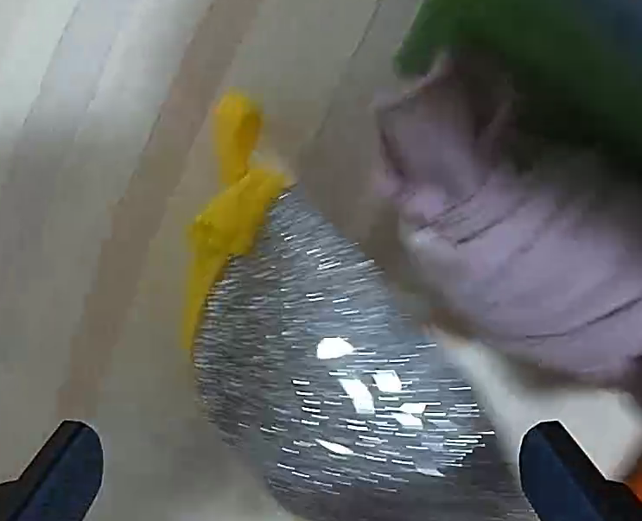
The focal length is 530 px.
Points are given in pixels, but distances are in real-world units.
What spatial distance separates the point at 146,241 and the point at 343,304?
77mm

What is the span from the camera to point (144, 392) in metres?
0.188

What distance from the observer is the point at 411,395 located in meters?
0.156

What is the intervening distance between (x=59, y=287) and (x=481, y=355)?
0.520ft

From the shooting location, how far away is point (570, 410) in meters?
0.186

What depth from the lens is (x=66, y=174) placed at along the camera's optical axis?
181 millimetres

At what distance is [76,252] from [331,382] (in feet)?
0.348

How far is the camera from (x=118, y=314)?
18.6 cm

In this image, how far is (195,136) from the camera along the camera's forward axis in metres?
0.178

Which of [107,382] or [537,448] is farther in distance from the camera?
[107,382]

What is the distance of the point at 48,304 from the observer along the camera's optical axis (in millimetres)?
186

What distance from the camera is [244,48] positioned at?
6.93 inches

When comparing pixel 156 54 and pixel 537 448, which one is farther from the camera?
pixel 156 54

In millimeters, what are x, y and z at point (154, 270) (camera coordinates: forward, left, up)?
(184, 59, -3)

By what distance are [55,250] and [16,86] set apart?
68 millimetres

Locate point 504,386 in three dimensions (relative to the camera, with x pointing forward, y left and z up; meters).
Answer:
(0.182, -0.067, -0.046)

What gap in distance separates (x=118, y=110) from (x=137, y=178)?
0.088 feet

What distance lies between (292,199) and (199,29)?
77 millimetres

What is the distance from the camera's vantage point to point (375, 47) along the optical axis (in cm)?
17.2

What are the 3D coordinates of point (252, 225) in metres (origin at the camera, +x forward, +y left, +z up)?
(0.154, 0.020, 0.010)
